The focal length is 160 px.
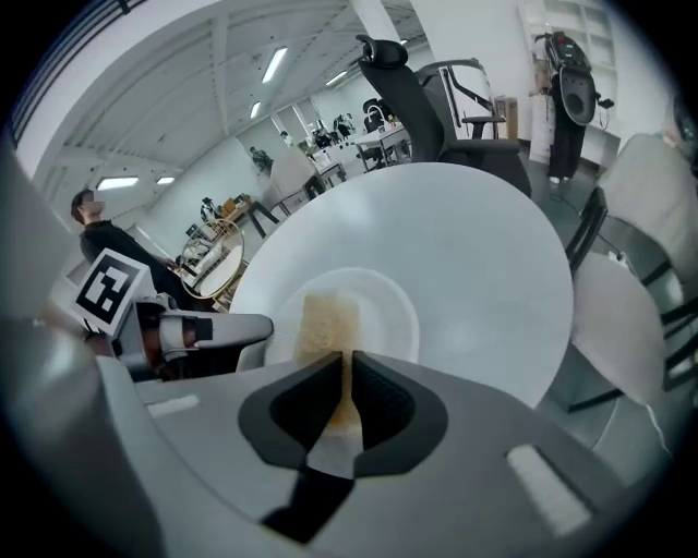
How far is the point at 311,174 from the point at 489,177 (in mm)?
774

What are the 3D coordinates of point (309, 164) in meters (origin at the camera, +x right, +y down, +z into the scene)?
(-0.207, -0.564, 0.751)

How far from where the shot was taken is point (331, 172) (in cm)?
131.4

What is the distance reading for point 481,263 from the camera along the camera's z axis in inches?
5.37

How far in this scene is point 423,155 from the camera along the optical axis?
0.546m

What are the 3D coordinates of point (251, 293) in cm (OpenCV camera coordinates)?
(-18.6, 4.0, 28.5)

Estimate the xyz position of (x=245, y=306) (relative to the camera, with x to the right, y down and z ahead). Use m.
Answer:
(-0.188, 0.063, 0.269)

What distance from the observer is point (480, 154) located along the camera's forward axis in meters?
0.360

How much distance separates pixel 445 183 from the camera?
22.4 cm

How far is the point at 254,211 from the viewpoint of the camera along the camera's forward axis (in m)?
0.884

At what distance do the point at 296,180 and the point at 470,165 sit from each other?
860mm

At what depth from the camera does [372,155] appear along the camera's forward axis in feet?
6.206

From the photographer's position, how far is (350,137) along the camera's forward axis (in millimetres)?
2763

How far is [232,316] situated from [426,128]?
35.39 inches

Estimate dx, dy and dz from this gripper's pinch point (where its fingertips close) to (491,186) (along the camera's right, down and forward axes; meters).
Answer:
(0.212, -0.177, 0.070)

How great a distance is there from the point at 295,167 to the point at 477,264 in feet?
3.270

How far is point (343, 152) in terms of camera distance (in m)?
2.877

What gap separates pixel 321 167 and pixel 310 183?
0.834 metres

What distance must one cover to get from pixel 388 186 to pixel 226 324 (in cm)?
32.1
